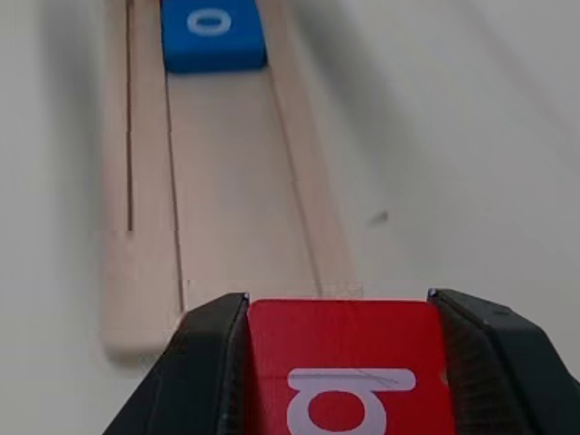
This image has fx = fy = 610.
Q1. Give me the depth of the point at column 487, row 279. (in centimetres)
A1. 15.9

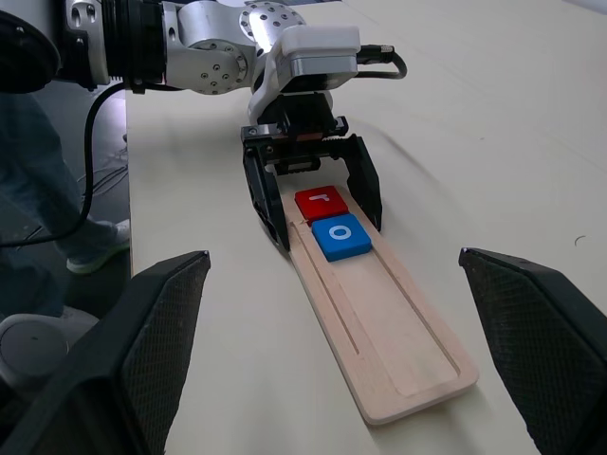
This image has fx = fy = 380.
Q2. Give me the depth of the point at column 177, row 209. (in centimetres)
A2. 28.3

